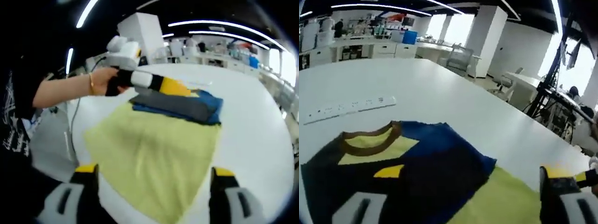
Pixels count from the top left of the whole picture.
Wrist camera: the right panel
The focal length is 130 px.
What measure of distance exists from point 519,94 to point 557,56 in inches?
84.75

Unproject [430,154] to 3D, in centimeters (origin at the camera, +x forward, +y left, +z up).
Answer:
(21.2, 3.1, -7.0)

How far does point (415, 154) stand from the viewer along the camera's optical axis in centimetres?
20.6

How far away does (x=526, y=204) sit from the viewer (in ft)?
0.49

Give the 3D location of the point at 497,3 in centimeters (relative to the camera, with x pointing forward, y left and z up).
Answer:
(278.4, -130.1, 332.1)

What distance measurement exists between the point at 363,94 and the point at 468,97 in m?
0.36

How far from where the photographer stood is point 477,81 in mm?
3662

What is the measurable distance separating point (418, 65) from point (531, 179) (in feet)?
2.44

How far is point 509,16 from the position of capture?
129.65 inches

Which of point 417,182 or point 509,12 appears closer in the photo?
point 417,182

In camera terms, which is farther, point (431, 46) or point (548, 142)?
point (431, 46)

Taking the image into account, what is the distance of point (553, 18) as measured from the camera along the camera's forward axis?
2095 millimetres

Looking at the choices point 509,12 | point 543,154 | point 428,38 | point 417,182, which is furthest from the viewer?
point 428,38

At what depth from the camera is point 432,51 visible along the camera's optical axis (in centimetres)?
278.6

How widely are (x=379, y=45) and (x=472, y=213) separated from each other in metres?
2.28

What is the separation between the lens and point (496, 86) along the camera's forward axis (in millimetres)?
3681

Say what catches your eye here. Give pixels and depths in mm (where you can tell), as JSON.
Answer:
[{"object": "white power strip", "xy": [347, 108]}, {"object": "brown collar", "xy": [366, 146], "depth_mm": 188}]

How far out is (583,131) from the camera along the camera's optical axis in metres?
1.07
